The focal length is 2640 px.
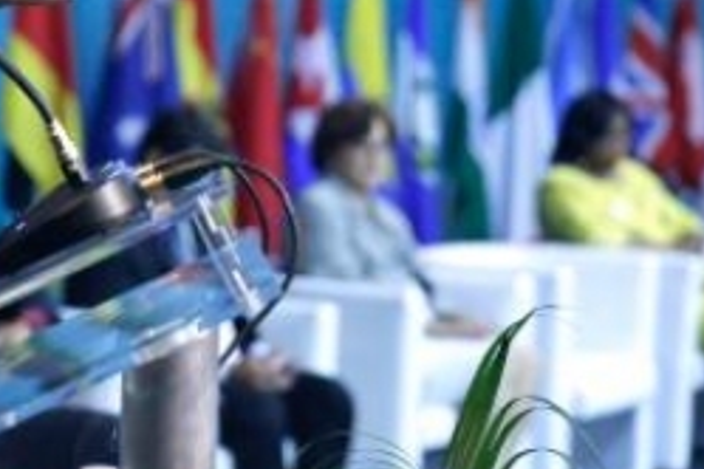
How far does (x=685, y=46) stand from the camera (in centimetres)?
879

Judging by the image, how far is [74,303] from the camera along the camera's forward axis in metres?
4.99

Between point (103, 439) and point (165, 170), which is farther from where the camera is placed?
point (103, 439)

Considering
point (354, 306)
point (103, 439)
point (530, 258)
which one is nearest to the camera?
point (103, 439)

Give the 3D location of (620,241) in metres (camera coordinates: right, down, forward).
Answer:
(0.75, 0.02, 7.39)

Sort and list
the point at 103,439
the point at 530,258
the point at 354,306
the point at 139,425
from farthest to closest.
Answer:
the point at 530,258 → the point at 354,306 → the point at 103,439 → the point at 139,425

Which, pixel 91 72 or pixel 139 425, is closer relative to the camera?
pixel 139 425

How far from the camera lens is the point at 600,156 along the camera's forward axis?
7.43m

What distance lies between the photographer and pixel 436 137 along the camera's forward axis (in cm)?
752

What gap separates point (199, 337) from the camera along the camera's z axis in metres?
1.46

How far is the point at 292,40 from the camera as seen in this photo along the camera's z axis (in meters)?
7.07

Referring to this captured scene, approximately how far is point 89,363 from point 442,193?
634cm

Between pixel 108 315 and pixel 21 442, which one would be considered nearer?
pixel 108 315

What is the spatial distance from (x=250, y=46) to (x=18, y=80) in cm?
536

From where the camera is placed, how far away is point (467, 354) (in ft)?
20.8

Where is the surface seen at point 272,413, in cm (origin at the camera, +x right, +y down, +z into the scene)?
(-16, 37, 541)

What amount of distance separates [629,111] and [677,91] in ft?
4.08

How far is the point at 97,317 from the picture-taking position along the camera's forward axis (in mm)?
1488

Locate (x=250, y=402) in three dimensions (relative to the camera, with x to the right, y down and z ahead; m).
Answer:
(-0.21, 0.34, 5.42)

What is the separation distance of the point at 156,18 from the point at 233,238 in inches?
196

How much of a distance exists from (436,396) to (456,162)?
5.08 feet

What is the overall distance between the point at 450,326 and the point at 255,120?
802 mm

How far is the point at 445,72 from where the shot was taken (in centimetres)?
783
